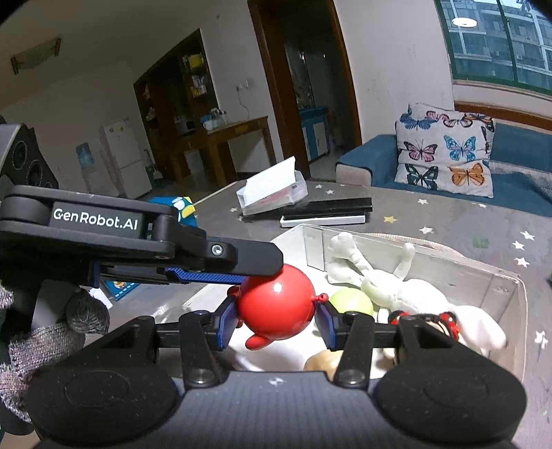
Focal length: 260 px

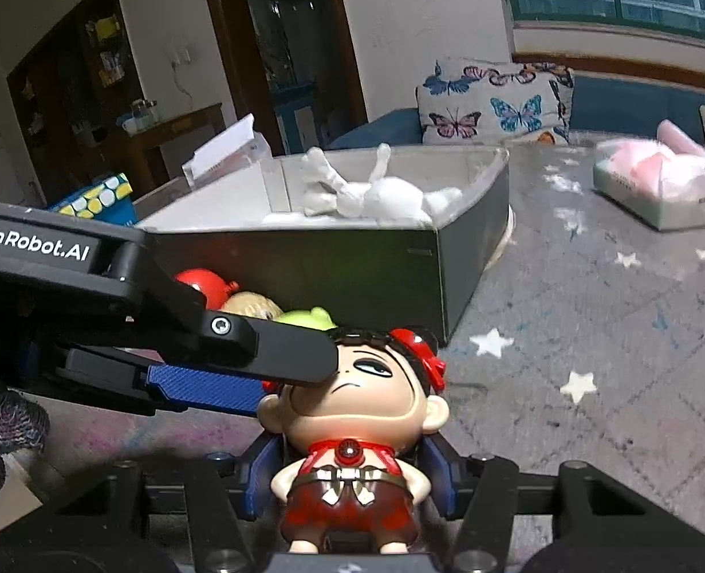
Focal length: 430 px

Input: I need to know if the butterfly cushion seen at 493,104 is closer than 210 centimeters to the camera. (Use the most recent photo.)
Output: yes
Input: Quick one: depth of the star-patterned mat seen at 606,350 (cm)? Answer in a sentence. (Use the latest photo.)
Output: Its depth is about 21 centimeters.
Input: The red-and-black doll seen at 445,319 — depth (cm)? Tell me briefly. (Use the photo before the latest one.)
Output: Around 18 centimeters.
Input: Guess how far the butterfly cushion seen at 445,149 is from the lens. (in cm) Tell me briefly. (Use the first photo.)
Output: 118 centimeters, roughly.
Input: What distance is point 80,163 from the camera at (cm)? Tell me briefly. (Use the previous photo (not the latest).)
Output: About 329 centimeters.
